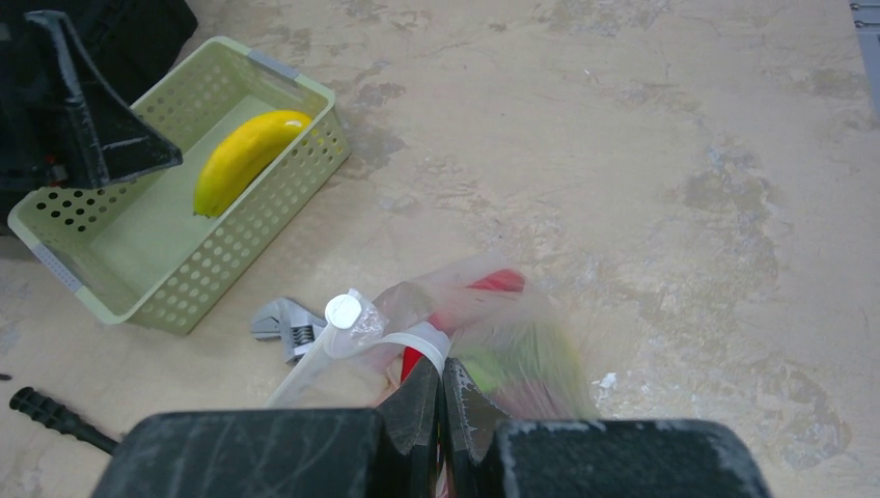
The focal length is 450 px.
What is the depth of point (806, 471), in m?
0.335
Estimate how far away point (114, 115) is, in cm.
29.9
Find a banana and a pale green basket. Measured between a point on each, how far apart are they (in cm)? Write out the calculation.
Banana: pixel (254, 144), depth ~ 47.0 cm
Pale green basket: pixel (147, 259), depth ~ 50.0 cm
Gap in the image plane ~ 18.0 cm
Depth gap = 50.0 - 47.0 = 3.0 cm
Distance = sqrt(gap in the image plane**2 + depth gap**2) = sqrt(18.0**2 + 3.0**2) = 18.2 cm
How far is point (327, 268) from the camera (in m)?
0.465
